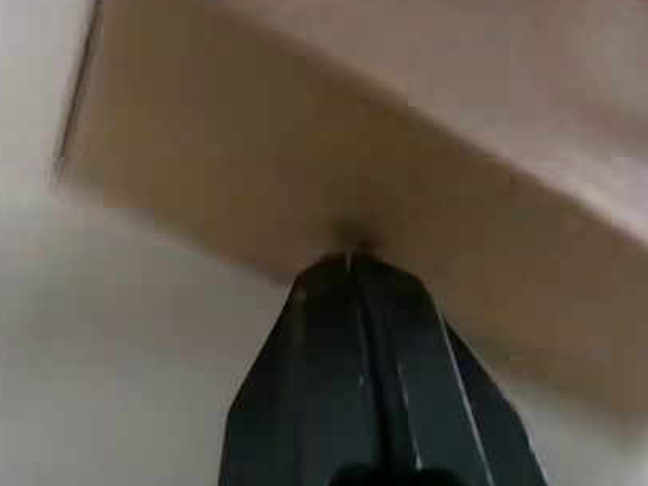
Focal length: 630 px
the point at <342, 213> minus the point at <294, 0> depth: 0.022 m
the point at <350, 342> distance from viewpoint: 0.067 m
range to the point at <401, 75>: 0.065 m
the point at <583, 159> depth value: 0.074 m
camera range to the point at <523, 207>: 0.074 m
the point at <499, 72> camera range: 0.072 m
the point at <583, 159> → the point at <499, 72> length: 0.014 m
